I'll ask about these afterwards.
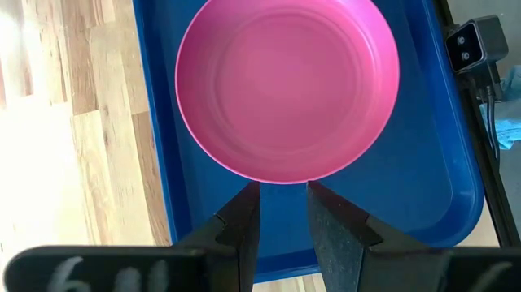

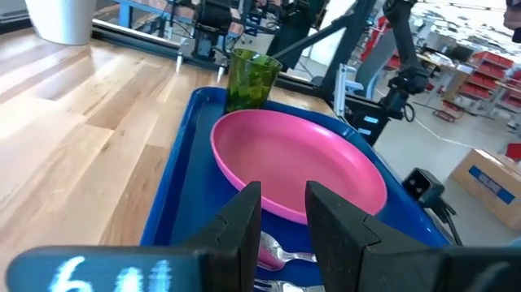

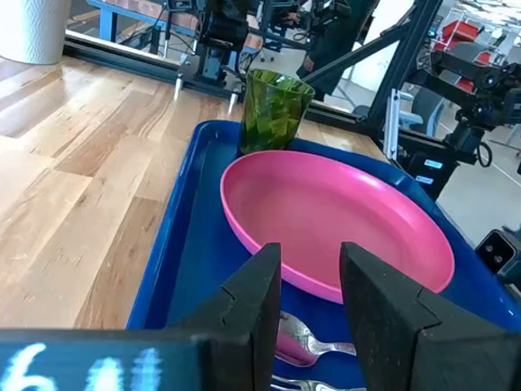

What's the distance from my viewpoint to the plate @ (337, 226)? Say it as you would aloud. Forty-one centimetres.
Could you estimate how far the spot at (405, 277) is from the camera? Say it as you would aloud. Eight centimetres.
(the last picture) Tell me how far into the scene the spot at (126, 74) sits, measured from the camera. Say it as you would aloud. Sixty-eight centimetres.
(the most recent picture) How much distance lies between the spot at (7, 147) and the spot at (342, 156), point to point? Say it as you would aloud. Forty-four centimetres.
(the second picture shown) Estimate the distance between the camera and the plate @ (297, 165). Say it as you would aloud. Forty-one centimetres.
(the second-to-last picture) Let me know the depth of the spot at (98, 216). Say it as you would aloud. Twenty-four centimetres.
